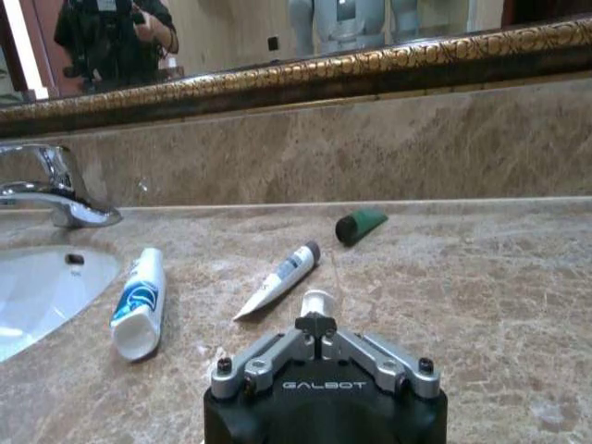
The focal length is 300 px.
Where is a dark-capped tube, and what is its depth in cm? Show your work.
Position in the image: (277, 277)
Edges: (245, 315), (317, 246)
Apparent size = √((317 - 245)² + (315 - 246)²) = 100 px
Actual size ≈ 10.6 cm
Distance from the camera = focal length · actual size / apparent size = 300 · 10.6 / 100 = 31.8 cm
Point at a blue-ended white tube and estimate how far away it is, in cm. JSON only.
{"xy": [139, 302], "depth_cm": 25.6}
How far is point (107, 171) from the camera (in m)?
0.618
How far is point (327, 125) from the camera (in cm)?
48.7
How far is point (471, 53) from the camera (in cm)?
40.9
